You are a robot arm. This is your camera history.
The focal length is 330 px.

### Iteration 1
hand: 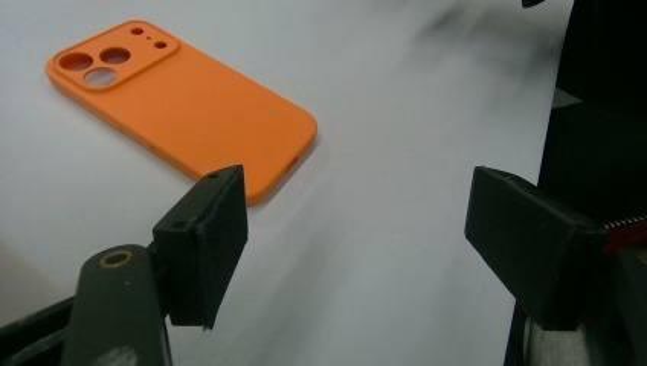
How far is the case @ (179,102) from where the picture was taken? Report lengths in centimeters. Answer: 19.1

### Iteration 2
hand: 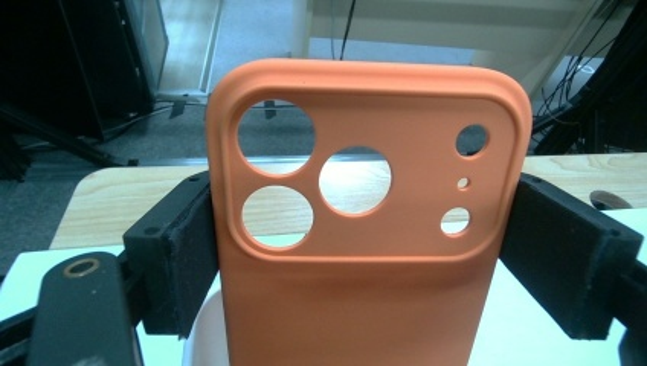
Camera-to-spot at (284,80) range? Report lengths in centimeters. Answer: 6.8
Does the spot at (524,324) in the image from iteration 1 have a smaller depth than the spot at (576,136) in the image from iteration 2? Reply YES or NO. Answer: YES

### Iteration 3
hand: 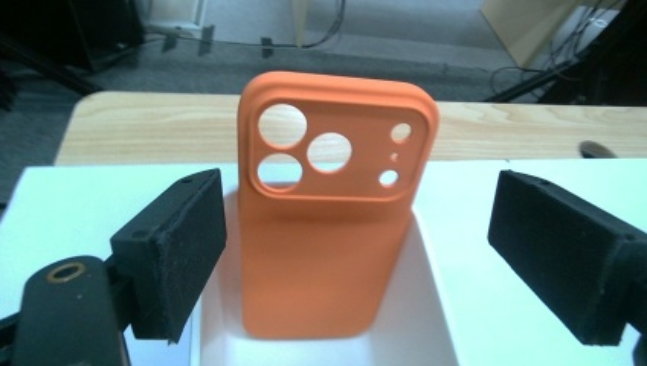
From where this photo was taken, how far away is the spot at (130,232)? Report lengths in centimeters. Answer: 6.6
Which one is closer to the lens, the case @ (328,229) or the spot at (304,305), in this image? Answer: case @ (328,229)
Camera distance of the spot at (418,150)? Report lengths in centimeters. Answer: 12.9
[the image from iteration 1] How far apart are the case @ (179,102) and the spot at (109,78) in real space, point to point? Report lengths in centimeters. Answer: 4.5
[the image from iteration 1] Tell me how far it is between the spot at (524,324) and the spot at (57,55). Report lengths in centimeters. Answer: 29.9
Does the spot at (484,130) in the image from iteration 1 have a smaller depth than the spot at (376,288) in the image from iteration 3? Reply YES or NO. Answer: NO
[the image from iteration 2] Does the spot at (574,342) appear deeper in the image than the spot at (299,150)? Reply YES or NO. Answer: NO
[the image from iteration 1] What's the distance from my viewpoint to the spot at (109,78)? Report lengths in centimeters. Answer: 19.3
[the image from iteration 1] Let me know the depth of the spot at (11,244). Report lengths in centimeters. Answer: 14.2
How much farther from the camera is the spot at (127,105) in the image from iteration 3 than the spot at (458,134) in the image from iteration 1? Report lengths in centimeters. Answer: 6.6
